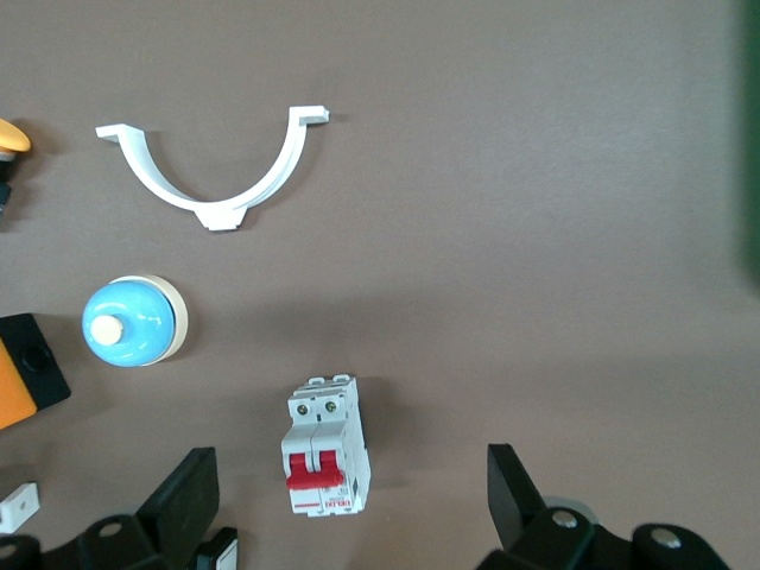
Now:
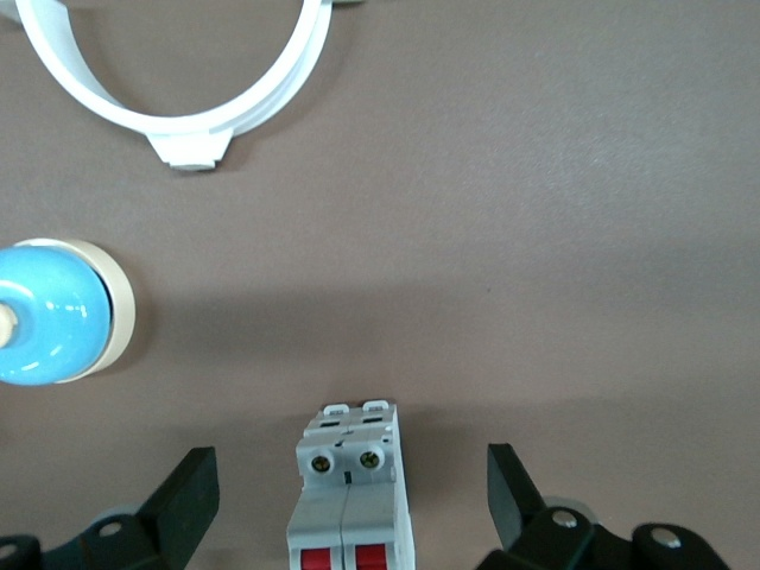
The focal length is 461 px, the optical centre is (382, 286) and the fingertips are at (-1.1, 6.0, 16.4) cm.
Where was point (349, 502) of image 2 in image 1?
[318, 429]
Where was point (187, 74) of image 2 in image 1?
[218, 170]
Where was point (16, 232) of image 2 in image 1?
[113, 271]
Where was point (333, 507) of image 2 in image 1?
[308, 432]
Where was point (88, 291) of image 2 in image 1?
[160, 308]
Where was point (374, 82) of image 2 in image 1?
[335, 172]
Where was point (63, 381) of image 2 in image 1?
[145, 365]
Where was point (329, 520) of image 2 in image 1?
[305, 437]
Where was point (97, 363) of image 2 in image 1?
[166, 353]
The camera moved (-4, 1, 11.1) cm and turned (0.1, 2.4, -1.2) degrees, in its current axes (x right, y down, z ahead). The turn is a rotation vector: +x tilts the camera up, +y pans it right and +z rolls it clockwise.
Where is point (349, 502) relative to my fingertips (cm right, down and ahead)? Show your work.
Match in image 1: (318, 429)
Lens distortion: small
With the camera's turn undone = (318, 429) rotated by (-0.1, -2.4, 1.2) degrees = (295, 429)
Parallax in y = 429 - 502 = -73 px
Pixels from centre = 429 - 286 = 143 px
Depth = (focal length × move down - pixels from centre × move ahead) / parallax = (461 × 1 - 143 × 11.1) / (-73) = (461 - 1587.3) / (-73) = -1126.3 / (-73) = 15.4 cm
Right of the camera = (x - centre x) × depth / focal length = (349 - 382) × 15.4 / 461 = -1.1 cm
Down from the camera = (y - centre y) × depth / focal length = (502 - 286) × 15.4 / 461 = 7.2 cm
From the fingertips = (right, down, depth) - fingertips = (-1.1, 7.2, 15.4) - (-1.1, 6.0, 16.4) = (0.0, 1.2, -1.0) cm
Would closing now pinch that exact spot? maybe
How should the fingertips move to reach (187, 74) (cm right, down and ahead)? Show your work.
Match in image 1: (218, 170)
Lens distortion: small
With the camera's turn undone = (218, 170) rotated by (-0.1, -2.4, 1.2) degrees = (198, 165)
Parallax in y = 165 - 74 = 91 px
Pixels from centre = 165 - 286 = -121 px
Depth = (focal length × move down - pixels from centre × move ahead) / parallax = (461 × 1 - (-121) × 11.1) / 91 = (461 - (-1343.1)) / 91 = 1804.1 / 91 = 19.8 cm
Right of the camera ≈ -8.5 cm
Down from the camera ≈ -9.2 cm
From the fingertips = (right, down, depth) - fingertips = (-8.5, -9.2, 19.8) - (-1.1, 6.0, 16.4) = (-7.4, -15.2, 3.4) cm
Would closing now pinch that exact spot? no
